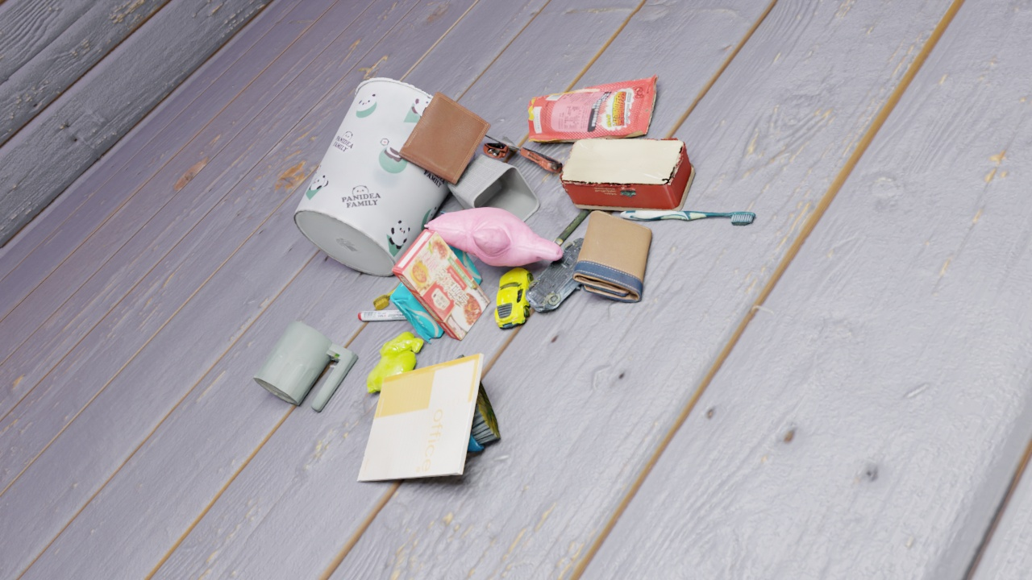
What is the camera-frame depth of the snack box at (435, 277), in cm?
100.5
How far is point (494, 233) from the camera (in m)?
0.983
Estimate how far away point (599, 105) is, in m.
1.157
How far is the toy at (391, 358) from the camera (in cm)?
104.9
